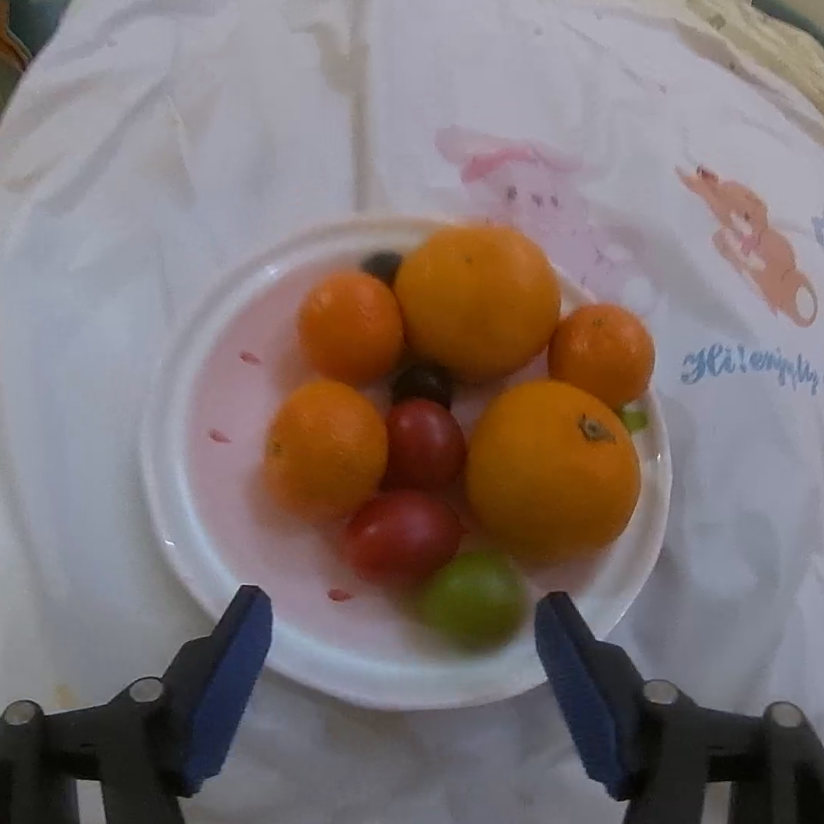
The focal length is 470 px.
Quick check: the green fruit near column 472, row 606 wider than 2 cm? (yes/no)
yes
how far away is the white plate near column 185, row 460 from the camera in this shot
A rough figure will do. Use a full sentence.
The distance between the lens and the white plate near column 185, row 460 is 15 cm.
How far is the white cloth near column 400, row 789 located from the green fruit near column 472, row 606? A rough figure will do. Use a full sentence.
In the real scene, the white cloth near column 400, row 789 and the green fruit near column 472, row 606 are separated by 7 cm, point to point.
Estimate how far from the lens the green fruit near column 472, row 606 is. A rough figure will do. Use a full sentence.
The distance from the camera to the green fruit near column 472, row 606 is 14 cm.
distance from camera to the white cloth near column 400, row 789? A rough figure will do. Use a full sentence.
Measured from the camera, the white cloth near column 400, row 789 is 14 cm away.
